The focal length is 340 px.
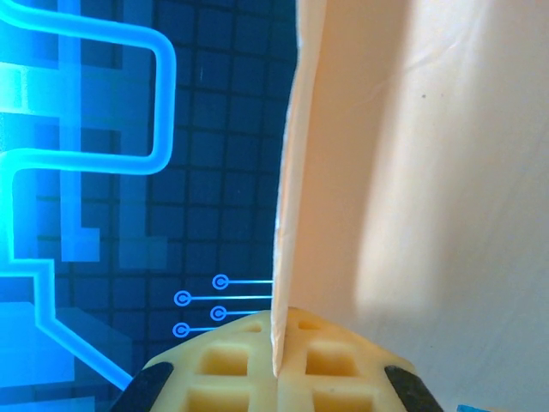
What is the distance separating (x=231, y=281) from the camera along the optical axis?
36.3cm

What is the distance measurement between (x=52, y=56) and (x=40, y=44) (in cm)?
1.2

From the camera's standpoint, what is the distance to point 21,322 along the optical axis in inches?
12.60

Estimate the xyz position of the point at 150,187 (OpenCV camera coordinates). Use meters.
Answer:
(-0.121, -0.017, 0.324)

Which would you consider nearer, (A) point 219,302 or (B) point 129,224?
(B) point 129,224

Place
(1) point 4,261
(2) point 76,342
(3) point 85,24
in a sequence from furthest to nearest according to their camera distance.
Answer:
(2) point 76,342, (1) point 4,261, (3) point 85,24

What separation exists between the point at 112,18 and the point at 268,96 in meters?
0.154

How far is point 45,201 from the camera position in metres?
0.305

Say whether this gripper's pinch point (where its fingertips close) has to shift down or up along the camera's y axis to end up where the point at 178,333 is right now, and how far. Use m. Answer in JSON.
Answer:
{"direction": "down", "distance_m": 0.104}

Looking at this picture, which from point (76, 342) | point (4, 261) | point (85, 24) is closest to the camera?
point (85, 24)

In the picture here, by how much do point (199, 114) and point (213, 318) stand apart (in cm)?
21.5

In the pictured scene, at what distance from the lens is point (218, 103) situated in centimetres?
32.4

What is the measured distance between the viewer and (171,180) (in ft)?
1.076

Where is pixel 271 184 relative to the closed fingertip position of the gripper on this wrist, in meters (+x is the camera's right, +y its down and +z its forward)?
(-0.004, -0.057, 0.259)

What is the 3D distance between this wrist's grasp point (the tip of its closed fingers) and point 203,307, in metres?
0.289

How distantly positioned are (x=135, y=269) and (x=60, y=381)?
0.461 feet

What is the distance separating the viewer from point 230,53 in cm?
31.8

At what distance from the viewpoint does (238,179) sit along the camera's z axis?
1.127 ft

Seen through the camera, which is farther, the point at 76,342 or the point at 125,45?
the point at 76,342

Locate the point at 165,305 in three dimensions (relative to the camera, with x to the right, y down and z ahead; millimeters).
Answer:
(-115, 106, 350)

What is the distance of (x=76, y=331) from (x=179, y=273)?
117 millimetres

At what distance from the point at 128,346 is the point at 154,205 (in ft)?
0.506

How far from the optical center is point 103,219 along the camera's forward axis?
320 mm

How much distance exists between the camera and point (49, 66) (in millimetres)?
286

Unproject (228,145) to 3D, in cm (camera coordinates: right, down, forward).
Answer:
(-4.6, -6.0, 33.4)
